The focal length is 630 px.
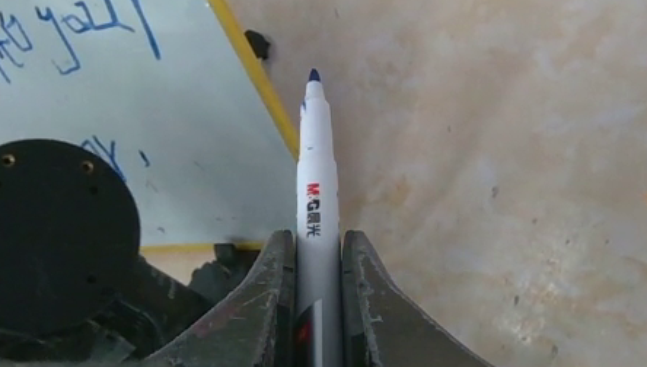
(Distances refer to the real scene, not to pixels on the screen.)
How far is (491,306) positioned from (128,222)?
7.97 inches

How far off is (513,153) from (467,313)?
0.288ft

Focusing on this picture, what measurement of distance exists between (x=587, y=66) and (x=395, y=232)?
136mm

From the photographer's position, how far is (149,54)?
30.4 cm

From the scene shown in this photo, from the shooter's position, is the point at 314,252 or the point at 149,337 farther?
the point at 149,337

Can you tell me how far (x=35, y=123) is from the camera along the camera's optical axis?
0.377 meters

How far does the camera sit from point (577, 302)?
0.993ft

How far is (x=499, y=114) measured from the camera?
337mm

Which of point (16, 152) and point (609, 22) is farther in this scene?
point (609, 22)

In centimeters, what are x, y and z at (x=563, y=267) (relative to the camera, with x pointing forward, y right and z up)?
(30.9, 11.8, -4.1)

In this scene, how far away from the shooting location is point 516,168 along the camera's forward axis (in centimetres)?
32.7

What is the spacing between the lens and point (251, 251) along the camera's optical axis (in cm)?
38.3

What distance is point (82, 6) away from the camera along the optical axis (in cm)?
30.0

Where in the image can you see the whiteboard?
(162,117)

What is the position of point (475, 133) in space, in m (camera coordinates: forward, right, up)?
(0.342, 0.084, 0.028)

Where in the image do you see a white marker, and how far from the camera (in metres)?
(315, 168), 0.153 metres

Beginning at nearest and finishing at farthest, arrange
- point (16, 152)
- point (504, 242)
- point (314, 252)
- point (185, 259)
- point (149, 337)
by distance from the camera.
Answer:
point (314, 252) < point (16, 152) < point (149, 337) < point (504, 242) < point (185, 259)

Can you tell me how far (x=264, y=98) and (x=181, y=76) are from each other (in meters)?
0.044

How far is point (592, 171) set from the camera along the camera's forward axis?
307 millimetres
